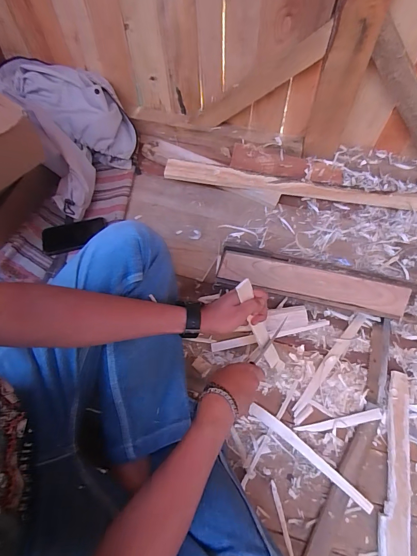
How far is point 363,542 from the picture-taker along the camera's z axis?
1.811 ft

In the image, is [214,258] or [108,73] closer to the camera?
[214,258]

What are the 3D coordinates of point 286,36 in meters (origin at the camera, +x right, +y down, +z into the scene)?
(0.166, -0.515, 0.713)

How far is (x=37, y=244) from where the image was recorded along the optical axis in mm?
790

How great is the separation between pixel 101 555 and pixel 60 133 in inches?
32.77

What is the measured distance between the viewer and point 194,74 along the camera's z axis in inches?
33.24

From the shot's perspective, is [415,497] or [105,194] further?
[105,194]

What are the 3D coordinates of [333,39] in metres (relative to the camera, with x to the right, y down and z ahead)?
(0.247, -0.471, 0.661)

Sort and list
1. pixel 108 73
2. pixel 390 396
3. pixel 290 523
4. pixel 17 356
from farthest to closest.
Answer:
pixel 108 73 → pixel 390 396 → pixel 290 523 → pixel 17 356

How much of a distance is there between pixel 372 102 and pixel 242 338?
60.0 cm

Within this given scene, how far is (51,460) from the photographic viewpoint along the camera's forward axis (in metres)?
0.458

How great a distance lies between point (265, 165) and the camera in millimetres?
841

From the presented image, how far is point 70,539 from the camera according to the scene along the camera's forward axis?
41.2 cm

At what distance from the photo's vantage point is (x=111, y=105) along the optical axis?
2.786 ft

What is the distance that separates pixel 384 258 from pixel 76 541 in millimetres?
765

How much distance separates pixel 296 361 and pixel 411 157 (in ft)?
2.020

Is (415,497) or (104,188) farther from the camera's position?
(104,188)

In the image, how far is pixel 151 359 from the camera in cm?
54.2

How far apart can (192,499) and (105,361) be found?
23.4cm

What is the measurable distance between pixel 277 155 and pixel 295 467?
71.0 centimetres

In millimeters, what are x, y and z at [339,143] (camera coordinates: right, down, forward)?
(335, -343, 855)

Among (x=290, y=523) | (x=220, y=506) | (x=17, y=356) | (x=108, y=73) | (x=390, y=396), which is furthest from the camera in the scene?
(x=108, y=73)

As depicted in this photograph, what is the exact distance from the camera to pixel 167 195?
862 millimetres
